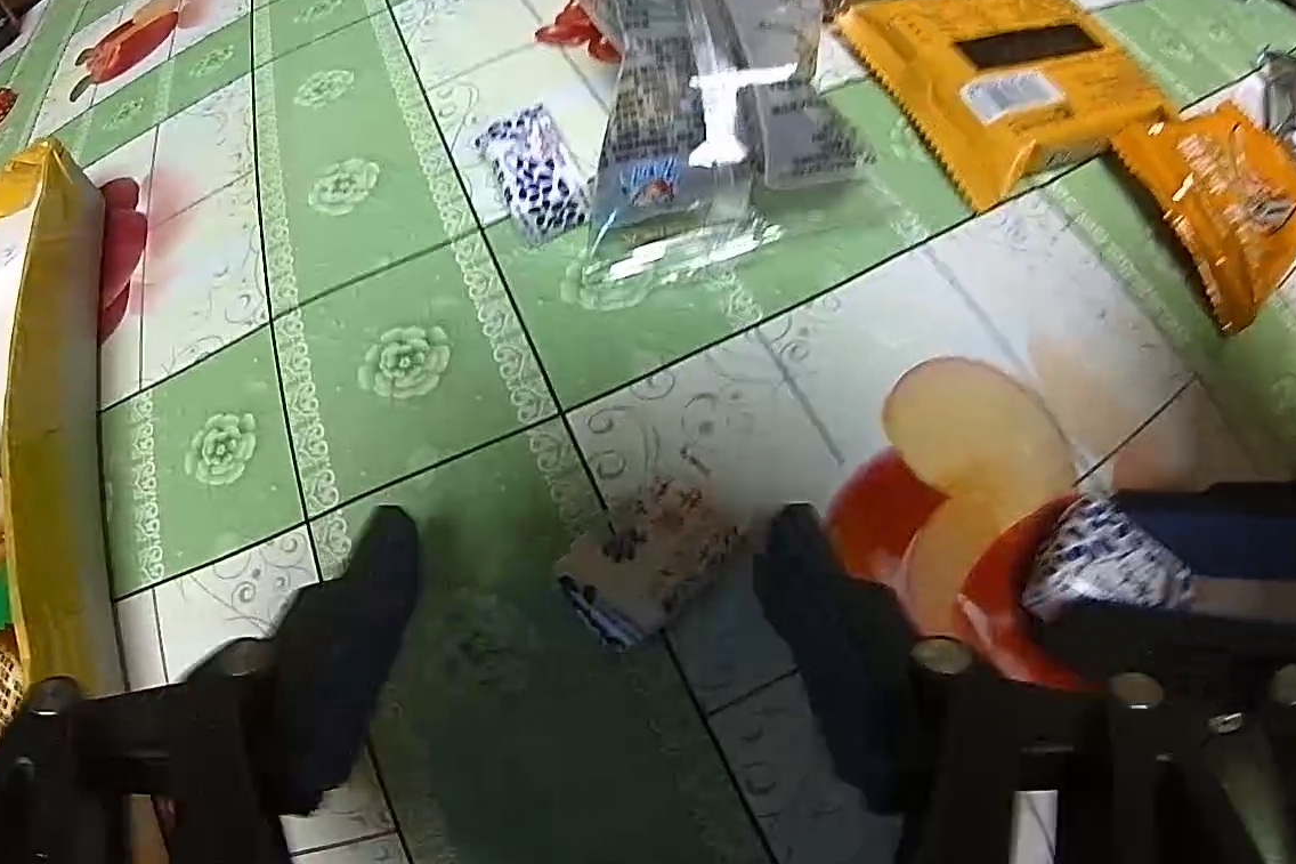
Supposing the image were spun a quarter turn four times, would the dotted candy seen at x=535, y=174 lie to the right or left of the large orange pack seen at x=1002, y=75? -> Left
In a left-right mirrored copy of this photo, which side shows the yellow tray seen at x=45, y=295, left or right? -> Right
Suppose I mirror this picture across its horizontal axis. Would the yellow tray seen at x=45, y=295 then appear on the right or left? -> Left
